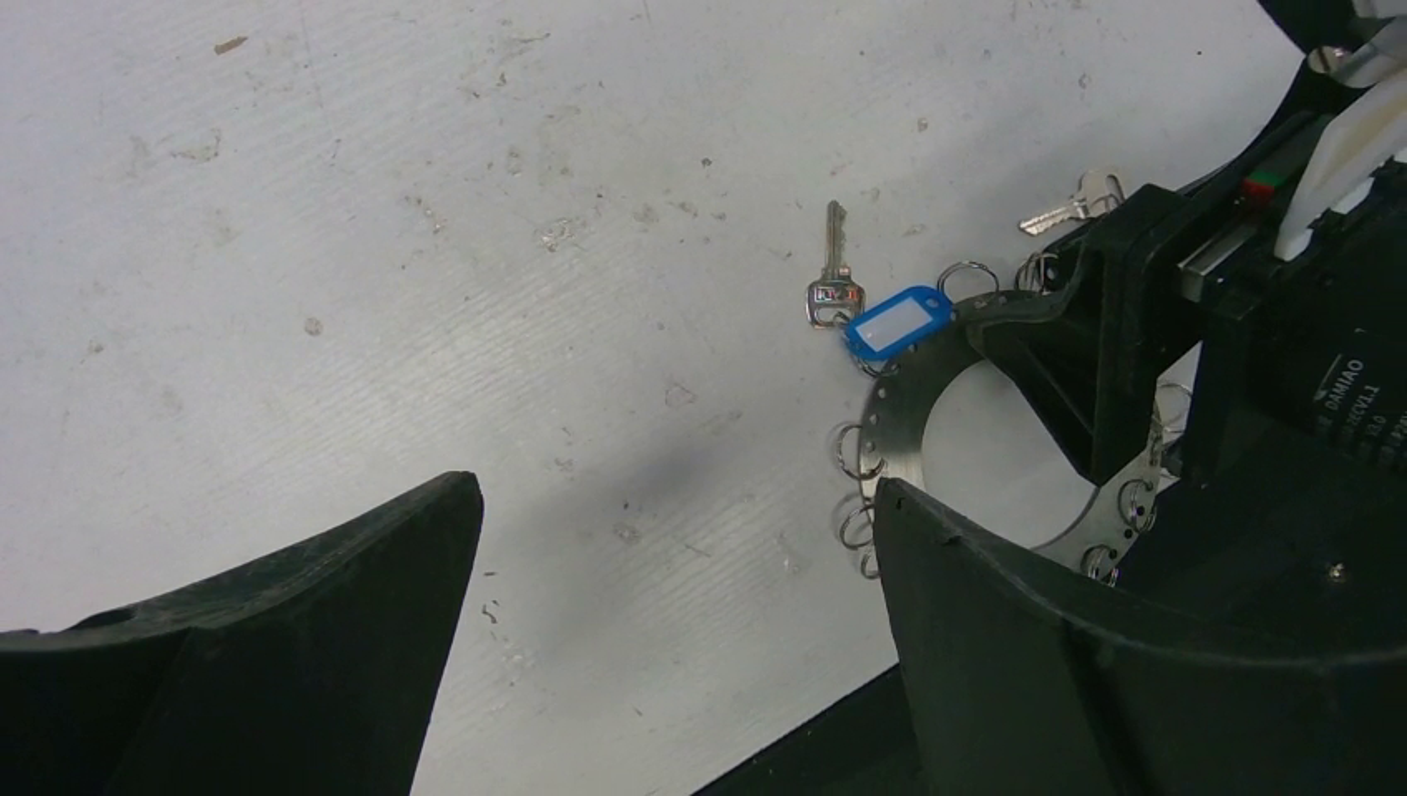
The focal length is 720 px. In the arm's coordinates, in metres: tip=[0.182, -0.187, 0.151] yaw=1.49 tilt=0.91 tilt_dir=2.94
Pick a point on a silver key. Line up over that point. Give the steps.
Silver key: pixel (1072, 211)
Spot straight below the gripper: (640, 453)
Offset right in the picture ≈ 0.187 m
Offset up in the picture ≈ 0.104 m
Picture right, in the arm's axes = (cos(yaw), sin(yaw)) = (cos(1.49), sin(1.49)) = (0.081, 0.997)
Picture up, in the arm's axes = (-sin(yaw), cos(yaw)) = (-0.997, 0.081)
Move = offset right × picture right + offset up × picture up = 0.187 × (0.081, 0.997) + 0.104 × (-0.997, 0.081) = (-0.089, 0.195) m
Target = tip + move = (0.182, -0.187) + (-0.089, 0.195) = (0.093, 0.008) m
Distance to move = √((-0.089)² + 0.195²) = 0.214 m
Already lined up (within 0.02 m)? 0.214 ≥ 0.02, so no
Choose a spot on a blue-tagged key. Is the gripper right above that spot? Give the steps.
Blue-tagged key: pixel (911, 315)
Spot straight below the gripper: (640, 453)
Offset right in the picture ≈ 0.110 m
Offset up in the picture ≈ 0.056 m
Picture right, in the arm's axes = (cos(yaw), sin(yaw)) = (cos(1.49), sin(1.49)) = (0.081, 0.997)
Picture up, in the arm's axes = (-sin(yaw), cos(yaw)) = (-0.997, 0.081)
Move = offset right × picture right + offset up × picture up = 0.110 × (0.081, 0.997) + 0.056 × (-0.997, 0.081) = (-0.047, 0.114) m
Target = tip + move = (0.182, -0.187) + (-0.047, 0.114) = (0.135, -0.073) m
Distance to move = √((-0.047)² + 0.114²) = 0.123 m
Lined up (within 0.02 m)? 0.123 ≥ 0.02, so no
